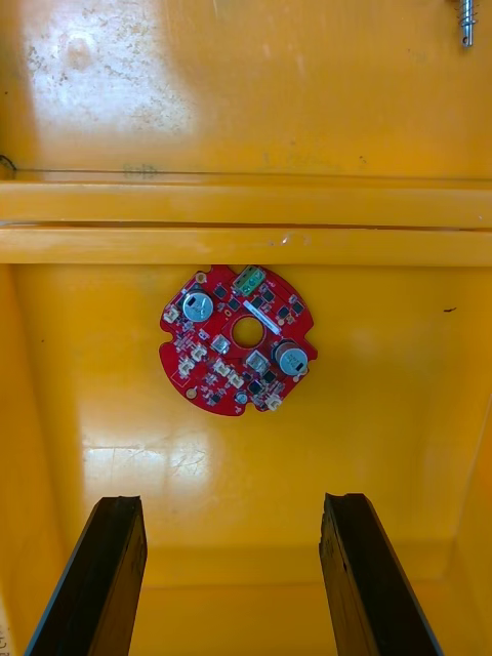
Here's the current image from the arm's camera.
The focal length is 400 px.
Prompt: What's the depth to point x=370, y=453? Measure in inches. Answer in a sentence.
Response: In this image, the depth of point x=370, y=453 is roughly 11.1 in.

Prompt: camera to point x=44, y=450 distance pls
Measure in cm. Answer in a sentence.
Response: The distance between the lens and point x=44, y=450 is 27.1 cm.

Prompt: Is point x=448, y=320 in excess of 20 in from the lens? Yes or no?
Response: no

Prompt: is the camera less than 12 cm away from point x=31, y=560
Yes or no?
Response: no

